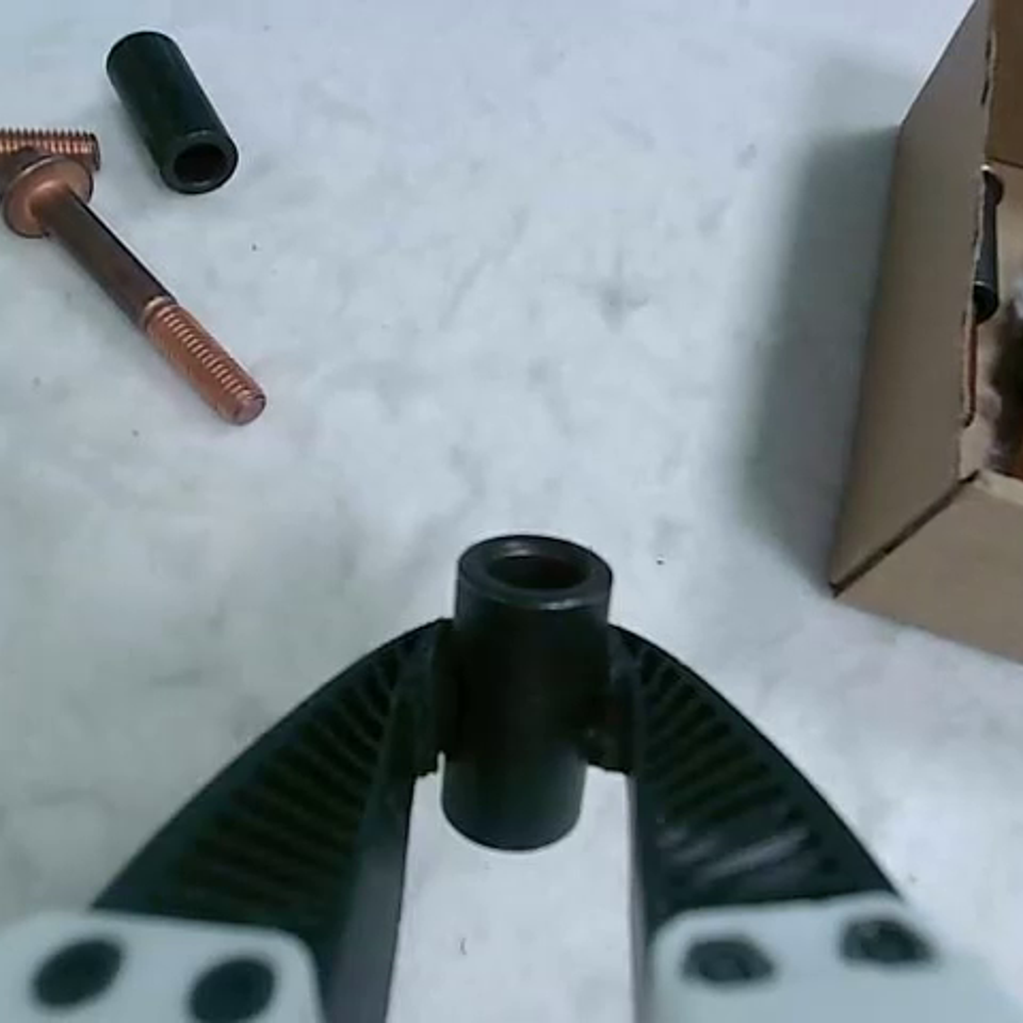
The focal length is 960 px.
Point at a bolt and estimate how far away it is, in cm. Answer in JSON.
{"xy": [41, 190], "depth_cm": 20.1}
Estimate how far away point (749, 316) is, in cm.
22.5
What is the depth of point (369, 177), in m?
0.233
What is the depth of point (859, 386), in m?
0.219
